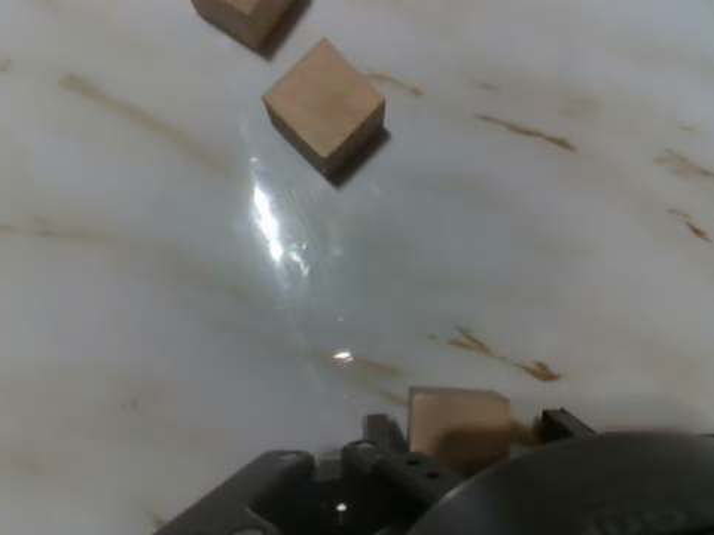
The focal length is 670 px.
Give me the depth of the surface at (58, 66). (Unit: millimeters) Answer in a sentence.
The z-distance from the camera to the surface at (58, 66) is 253 mm.

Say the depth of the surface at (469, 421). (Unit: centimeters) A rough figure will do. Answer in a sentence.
The distance from the camera to the surface at (469, 421) is 21 cm.

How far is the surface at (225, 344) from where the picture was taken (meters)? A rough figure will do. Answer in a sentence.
Measured from the camera, the surface at (225, 344) is 0.24 m away.

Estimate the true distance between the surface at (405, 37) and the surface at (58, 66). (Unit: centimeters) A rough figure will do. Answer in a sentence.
The direct distance between the surface at (405, 37) and the surface at (58, 66) works out to 13 cm.

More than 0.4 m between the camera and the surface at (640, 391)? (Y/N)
N

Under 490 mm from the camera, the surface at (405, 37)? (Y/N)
Y

